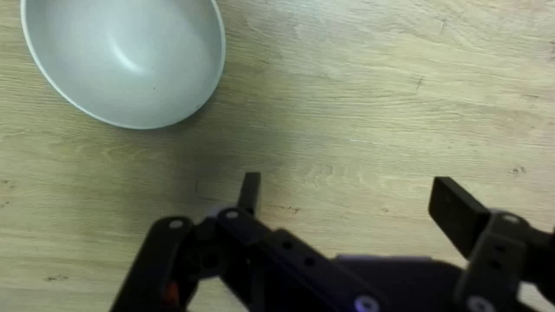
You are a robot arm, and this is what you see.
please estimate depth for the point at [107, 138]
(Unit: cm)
35.1 cm
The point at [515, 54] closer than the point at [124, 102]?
no
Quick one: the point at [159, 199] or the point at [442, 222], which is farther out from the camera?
the point at [159, 199]
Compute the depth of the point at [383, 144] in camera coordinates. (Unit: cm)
38.7 cm
